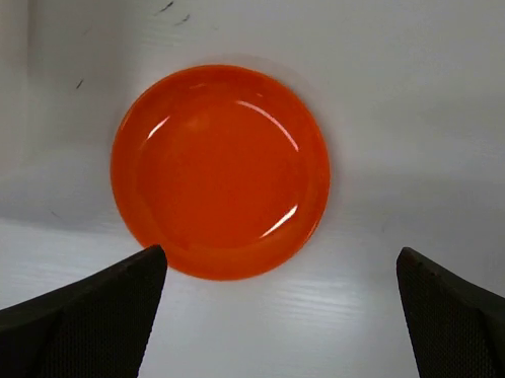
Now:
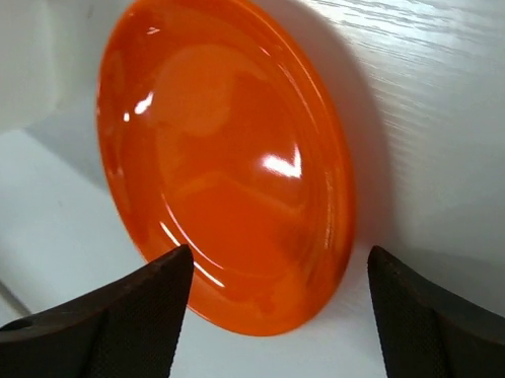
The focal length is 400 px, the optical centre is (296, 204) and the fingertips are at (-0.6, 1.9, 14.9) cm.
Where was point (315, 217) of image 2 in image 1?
[306, 183]
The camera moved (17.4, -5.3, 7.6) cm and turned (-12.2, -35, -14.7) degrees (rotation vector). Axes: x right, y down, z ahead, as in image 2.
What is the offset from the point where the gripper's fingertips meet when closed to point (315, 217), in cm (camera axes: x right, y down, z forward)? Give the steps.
Same point in image 1: (306, 183)
Lens distortion: small
Without the rotation = (306, 183) rotated by (12.2, 35, 14.7) degrees = (616, 119)
Disparity in x = 616 − 315 = 301 px
Pixels from centre = 616 − 296 = 320 px
Depth = (focal length × move right − pixels from centre × move ahead) ÷ disparity = (400 × 17.4 − 320 × 7.6) ÷ 301 = (6960 − 2432) ÷ 301 = 4528 ÷ 301 = 15.0 cm
Right of the camera = (x − centre x) × depth ÷ focal length = (315 − 296) × 15.0 ÷ 400 = 0.7 cm
Down from the camera = (y − centre y) × depth ÷ focal length = (217 − 204) × 15.0 ÷ 400 = 0.5 cm
Offset = (right, down, depth) − fingertips = (0.7, 0.5, 15.0) − (-0.6, 1.9, 14.9) = (1.3, -1.4, 0.1) cm
Between the fingers? maybe
